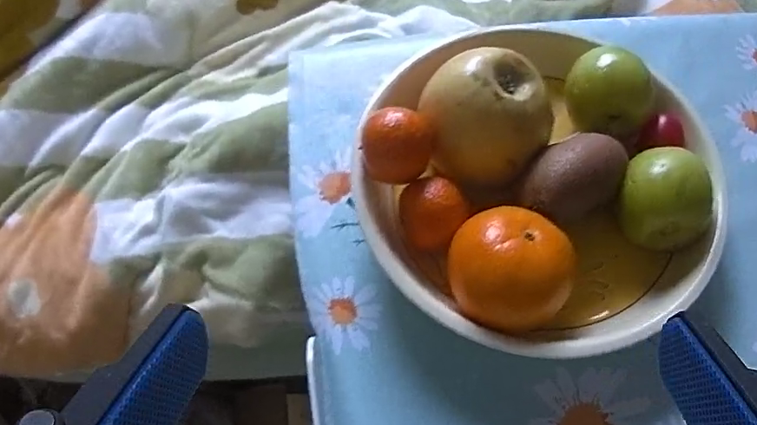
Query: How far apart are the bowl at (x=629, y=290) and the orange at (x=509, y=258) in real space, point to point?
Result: Approx. 3.3 in
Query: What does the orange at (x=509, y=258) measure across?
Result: Approx. 2.2 in
